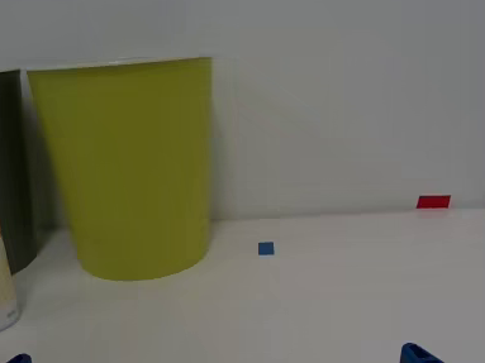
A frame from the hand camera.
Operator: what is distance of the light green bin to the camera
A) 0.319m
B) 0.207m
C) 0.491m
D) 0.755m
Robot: C)
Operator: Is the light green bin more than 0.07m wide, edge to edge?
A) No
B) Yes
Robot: B)
